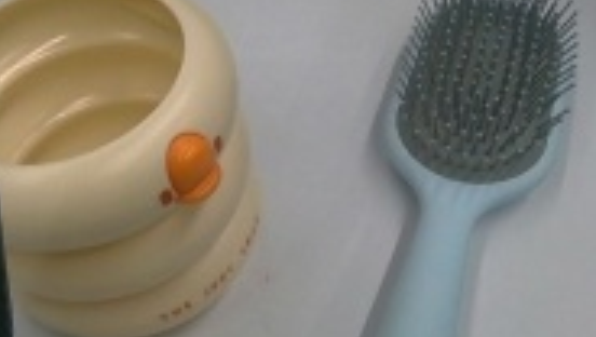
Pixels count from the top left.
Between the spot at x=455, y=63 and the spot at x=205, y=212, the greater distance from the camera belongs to the spot at x=455, y=63.
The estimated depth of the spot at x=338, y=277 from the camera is 27.5 centimeters.
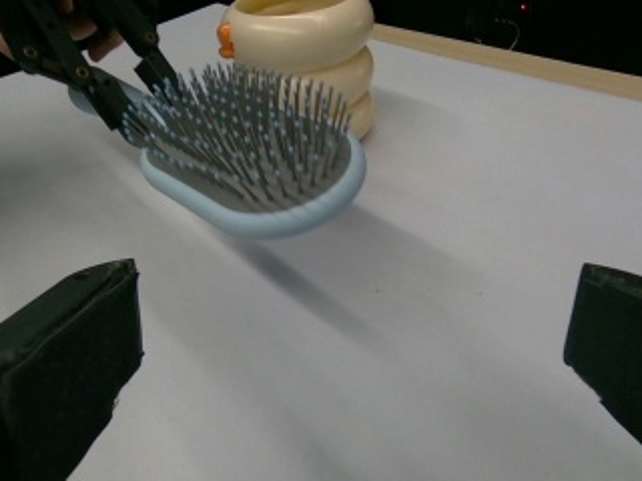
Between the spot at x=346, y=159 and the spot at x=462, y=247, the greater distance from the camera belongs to the spot at x=462, y=247.
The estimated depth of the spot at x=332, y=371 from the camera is 19.3 centimeters.
